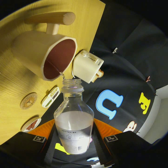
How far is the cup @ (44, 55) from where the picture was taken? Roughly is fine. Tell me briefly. Looks like 7 cm.
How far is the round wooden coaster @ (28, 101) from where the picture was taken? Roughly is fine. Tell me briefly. Looks like 21 cm.
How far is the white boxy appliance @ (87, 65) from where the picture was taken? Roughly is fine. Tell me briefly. Looks like 41 cm.
